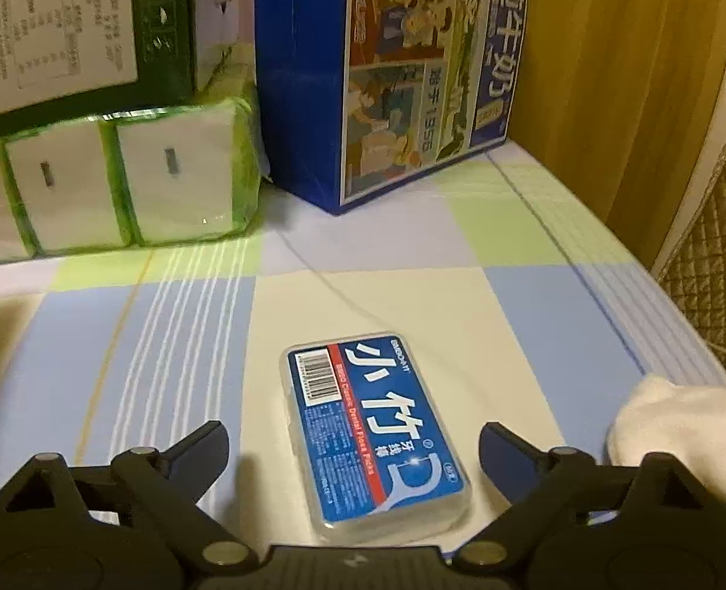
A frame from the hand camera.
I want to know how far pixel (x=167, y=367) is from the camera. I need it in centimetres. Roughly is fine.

It's roughly 20 centimetres from the lens.

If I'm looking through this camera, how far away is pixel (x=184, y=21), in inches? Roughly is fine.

Its depth is about 8 inches.

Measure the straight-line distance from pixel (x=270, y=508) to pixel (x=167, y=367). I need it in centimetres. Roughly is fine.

Estimated: 9 centimetres.

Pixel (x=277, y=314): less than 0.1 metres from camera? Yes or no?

No.

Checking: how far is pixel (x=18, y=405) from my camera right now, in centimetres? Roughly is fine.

I'd say 17 centimetres.

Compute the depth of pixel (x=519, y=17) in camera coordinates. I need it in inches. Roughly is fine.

The camera is 15 inches from pixel (x=519, y=17).

